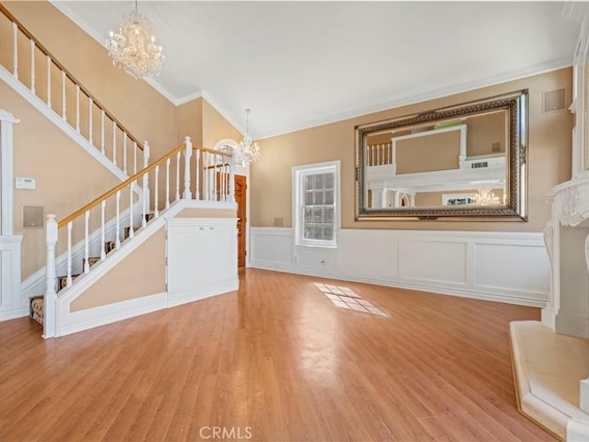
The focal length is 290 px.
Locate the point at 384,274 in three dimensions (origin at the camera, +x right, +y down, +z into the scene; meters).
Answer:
(1.68, 1.01, 5.52)

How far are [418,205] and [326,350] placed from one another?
346 cm

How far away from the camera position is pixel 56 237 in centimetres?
301

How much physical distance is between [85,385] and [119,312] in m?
1.55

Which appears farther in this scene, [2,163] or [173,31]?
[173,31]

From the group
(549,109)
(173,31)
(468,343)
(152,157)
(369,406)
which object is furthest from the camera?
(152,157)

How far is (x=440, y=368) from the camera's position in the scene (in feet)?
8.00

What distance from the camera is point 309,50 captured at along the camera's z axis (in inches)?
187

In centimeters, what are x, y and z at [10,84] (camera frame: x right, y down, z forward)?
(-366, -176, 361)

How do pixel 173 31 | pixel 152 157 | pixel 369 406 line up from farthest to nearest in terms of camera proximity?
pixel 152 157 → pixel 173 31 → pixel 369 406

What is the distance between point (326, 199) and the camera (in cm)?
650

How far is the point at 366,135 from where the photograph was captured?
5.78 m

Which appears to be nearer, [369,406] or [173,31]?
[369,406]

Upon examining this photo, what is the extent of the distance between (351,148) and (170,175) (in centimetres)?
391

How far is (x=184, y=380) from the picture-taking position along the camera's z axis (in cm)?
220

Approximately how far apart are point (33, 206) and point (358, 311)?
15.3 feet

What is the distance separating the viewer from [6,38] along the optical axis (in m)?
4.30

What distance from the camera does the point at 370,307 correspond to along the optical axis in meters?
4.13

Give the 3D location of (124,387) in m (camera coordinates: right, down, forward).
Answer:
(-1.25, 1.22, 2.09)

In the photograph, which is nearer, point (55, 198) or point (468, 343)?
point (468, 343)

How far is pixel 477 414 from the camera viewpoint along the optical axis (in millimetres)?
1867

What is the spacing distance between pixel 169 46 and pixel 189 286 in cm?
441

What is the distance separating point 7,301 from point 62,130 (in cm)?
240
